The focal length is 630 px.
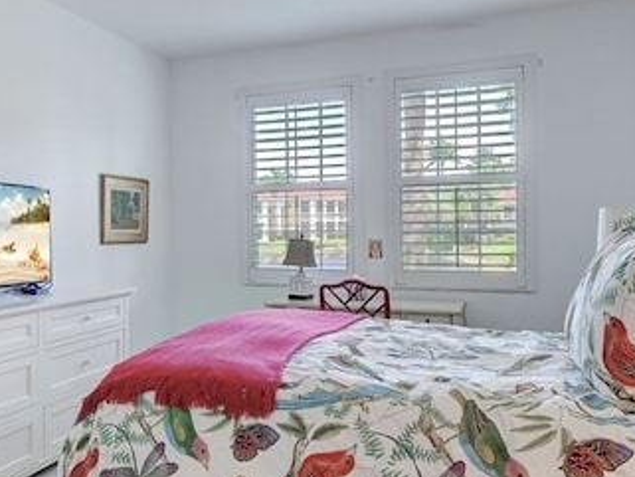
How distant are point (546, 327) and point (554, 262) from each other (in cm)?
44

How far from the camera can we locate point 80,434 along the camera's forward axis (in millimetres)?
1974

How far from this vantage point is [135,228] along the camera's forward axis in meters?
4.63

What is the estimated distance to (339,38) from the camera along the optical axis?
188 inches

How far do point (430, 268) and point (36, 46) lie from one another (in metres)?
3.01

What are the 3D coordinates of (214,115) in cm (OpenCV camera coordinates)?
(-85, -100, 510)

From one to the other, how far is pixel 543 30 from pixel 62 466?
3.94 m

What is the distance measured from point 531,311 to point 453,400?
2832 millimetres

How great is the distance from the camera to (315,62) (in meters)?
4.87

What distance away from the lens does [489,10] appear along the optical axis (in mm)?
4364

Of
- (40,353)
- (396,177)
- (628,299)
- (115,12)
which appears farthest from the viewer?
(396,177)

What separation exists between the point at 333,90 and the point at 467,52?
950 mm

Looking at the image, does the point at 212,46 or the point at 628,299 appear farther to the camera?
the point at 212,46

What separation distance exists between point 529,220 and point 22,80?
3.35 m

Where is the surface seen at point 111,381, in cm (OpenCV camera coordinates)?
(-69, 47, 202)

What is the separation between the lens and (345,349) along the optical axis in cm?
240

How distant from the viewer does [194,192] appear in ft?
16.9

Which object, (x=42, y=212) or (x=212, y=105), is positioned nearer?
(x=42, y=212)

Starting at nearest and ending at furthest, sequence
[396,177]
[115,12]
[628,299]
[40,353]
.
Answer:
[628,299], [40,353], [115,12], [396,177]

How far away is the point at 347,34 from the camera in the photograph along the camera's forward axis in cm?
471

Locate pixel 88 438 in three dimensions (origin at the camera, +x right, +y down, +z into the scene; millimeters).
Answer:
(-746, 650, 1958)

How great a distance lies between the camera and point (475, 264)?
458 cm

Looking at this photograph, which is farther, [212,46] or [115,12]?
[212,46]
